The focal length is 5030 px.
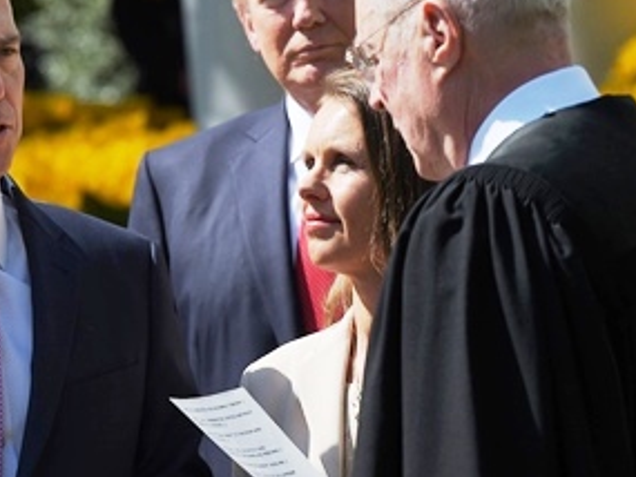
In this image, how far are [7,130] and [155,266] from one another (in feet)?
2.18

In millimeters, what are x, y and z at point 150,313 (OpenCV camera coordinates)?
(-296, 132, 8901)

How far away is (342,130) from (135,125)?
1587cm

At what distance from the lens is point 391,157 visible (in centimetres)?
901

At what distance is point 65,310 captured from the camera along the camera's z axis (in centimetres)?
855

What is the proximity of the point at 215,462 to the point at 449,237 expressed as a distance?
3.27 meters

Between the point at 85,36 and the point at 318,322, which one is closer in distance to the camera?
the point at 318,322

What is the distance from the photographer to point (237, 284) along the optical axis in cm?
1060

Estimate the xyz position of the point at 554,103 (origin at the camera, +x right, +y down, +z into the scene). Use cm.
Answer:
(34, -19, 725)

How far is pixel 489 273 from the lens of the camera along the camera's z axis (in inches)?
271

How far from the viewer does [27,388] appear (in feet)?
27.8

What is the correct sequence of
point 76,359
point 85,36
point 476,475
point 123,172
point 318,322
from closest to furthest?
point 476,475
point 76,359
point 318,322
point 123,172
point 85,36

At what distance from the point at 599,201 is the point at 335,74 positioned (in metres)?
2.24

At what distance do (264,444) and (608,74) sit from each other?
13977 mm

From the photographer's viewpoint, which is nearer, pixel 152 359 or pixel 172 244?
pixel 152 359

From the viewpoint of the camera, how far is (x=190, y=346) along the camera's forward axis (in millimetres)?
10736

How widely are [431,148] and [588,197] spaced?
1.58 ft

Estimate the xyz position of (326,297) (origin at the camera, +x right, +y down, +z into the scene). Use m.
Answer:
(0.02, 0.12, 9.85)

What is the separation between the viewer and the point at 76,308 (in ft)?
28.2

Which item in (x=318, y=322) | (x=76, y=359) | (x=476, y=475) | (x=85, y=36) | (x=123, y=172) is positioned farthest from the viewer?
(x=85, y=36)

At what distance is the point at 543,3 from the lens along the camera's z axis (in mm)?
7247

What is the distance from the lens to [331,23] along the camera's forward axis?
10.8m

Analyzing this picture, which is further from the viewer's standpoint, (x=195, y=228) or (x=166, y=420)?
(x=195, y=228)
